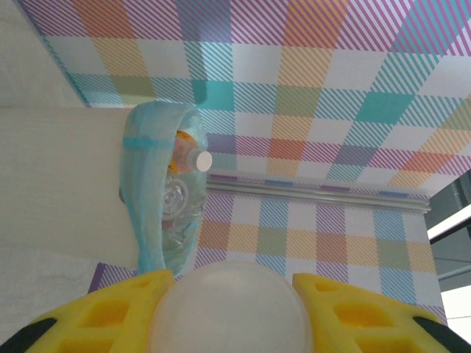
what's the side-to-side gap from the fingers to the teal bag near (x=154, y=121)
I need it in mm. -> left: 95 mm
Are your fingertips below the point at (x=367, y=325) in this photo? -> no
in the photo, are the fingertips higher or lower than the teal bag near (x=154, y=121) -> lower
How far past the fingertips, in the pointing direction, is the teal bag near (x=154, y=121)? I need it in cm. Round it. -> 29 cm
